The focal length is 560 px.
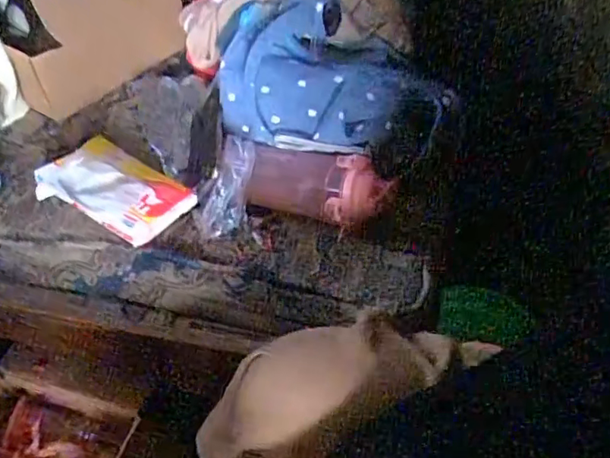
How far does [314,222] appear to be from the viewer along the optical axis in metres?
0.637

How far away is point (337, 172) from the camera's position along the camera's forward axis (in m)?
0.624

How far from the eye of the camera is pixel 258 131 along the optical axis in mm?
673

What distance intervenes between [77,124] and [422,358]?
56.9 cm

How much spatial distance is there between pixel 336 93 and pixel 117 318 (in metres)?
0.365

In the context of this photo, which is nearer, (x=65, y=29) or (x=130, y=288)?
(x=130, y=288)

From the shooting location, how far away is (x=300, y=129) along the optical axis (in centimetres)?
67.1

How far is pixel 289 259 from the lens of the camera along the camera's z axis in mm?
626

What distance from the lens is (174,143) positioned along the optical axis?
0.746 m

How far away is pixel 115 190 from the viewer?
1.987ft

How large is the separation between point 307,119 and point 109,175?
0.768 ft

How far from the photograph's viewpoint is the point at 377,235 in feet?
2.044

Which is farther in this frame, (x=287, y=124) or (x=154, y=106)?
(x=154, y=106)

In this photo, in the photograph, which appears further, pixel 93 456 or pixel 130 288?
pixel 93 456

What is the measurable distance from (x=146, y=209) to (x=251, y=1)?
0.902ft

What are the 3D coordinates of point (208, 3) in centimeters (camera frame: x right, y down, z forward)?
(-12.3, -28.6, 73.3)

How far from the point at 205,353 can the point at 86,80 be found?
20.93 inches

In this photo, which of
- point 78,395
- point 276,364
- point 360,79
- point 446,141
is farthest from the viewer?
point 78,395

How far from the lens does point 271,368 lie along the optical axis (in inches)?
16.33

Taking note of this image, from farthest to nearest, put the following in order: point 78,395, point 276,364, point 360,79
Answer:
point 78,395 > point 360,79 > point 276,364

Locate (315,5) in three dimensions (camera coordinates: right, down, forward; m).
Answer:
(0.011, -0.240, 0.619)

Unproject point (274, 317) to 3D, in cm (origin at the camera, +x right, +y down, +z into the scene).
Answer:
(-3.4, 9.8, 61.4)

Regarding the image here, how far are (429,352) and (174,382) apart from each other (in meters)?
0.370
